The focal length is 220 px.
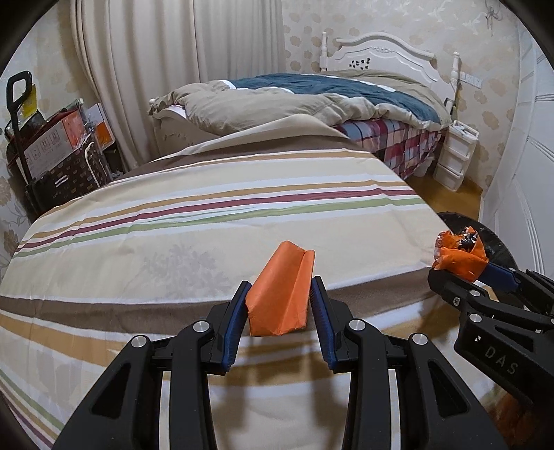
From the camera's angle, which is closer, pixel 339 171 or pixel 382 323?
pixel 382 323

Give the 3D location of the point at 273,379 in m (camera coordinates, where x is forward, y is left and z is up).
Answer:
(0.108, 0.003, -0.096)

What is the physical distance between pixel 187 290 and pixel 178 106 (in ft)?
3.115

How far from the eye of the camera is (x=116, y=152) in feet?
4.259

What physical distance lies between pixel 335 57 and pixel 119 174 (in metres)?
2.535

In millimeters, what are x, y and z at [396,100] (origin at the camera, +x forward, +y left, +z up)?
(641, -466, 494)

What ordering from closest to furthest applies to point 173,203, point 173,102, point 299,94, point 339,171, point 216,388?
point 216,388, point 173,203, point 339,171, point 299,94, point 173,102

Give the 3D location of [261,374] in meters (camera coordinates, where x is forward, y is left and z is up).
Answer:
(0.111, 0.010, -0.094)

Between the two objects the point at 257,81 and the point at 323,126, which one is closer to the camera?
the point at 323,126

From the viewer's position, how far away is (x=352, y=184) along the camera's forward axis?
0.849 feet

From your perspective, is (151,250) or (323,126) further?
(323,126)

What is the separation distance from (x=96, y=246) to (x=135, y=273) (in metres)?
0.096

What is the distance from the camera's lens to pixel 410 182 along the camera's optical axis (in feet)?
4.697

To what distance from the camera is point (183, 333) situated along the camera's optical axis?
0.068 meters

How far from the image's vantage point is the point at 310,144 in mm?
339

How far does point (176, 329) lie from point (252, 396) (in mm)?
73

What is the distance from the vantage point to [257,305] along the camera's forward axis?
96 mm

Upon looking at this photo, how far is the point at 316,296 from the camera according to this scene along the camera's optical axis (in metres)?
0.097

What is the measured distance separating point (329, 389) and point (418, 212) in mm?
216

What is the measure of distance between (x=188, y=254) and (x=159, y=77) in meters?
1.889

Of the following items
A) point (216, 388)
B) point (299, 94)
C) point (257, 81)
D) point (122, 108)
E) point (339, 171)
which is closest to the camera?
point (216, 388)

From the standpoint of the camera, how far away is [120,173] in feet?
4.630

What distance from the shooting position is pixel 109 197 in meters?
0.271
